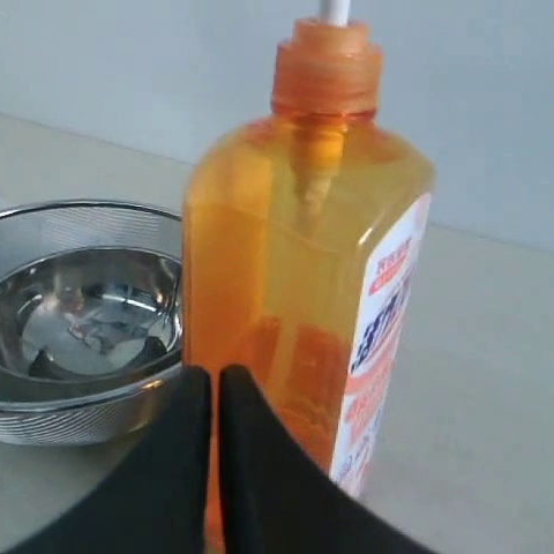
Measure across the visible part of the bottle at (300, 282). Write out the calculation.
Physical size ≈ 9.5 cm
Edges: (184, 255), (404, 307)
Size in the image = √((404 - 184)² + (307 - 255)²) = 226 px
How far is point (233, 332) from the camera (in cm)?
22.7
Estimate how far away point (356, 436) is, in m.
0.247
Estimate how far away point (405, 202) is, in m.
0.197
